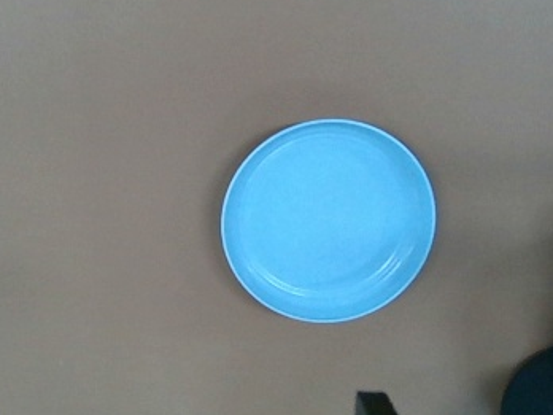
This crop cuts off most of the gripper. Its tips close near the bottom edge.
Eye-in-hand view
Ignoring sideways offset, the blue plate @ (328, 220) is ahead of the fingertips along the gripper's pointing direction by 0.422m.
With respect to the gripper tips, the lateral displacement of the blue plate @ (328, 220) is 0.118m to the right.
